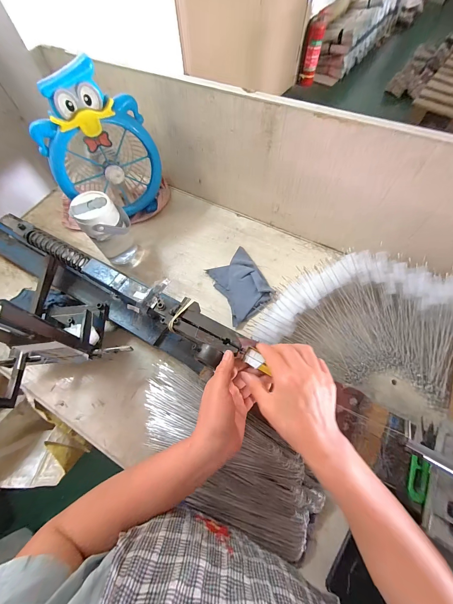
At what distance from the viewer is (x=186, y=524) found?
25.9 centimetres

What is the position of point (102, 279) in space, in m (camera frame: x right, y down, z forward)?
(-0.199, -0.036, 0.389)

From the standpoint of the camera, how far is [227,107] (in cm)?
46.0

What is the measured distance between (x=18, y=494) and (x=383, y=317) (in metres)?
1.639

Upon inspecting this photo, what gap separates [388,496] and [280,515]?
17.9cm

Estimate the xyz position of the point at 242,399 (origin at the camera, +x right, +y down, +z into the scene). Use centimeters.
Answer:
(2.2, 13.5, 33.6)

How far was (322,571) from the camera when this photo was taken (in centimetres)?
35.0

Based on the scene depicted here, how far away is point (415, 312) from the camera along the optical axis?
47.9cm

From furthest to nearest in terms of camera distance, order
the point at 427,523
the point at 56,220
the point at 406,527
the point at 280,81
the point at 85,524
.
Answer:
the point at 280,81
the point at 56,220
the point at 427,523
the point at 85,524
the point at 406,527

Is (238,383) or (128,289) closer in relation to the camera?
(238,383)

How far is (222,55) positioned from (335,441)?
6.510 feet

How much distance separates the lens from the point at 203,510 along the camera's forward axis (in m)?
0.374

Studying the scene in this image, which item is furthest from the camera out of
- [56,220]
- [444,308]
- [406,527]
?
[56,220]

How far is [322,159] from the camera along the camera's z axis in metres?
0.443

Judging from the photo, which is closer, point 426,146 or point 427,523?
point 427,523

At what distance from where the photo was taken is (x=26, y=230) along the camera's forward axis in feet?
1.460

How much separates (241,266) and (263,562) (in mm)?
480

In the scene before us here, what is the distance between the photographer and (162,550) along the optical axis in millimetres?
222

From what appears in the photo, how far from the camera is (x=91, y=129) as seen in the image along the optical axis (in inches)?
18.29

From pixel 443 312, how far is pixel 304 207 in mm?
345

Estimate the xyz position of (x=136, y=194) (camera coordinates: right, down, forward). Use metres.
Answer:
(-0.253, -0.300, 0.674)

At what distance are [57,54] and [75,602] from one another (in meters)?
0.929

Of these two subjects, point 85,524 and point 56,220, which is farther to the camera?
point 56,220
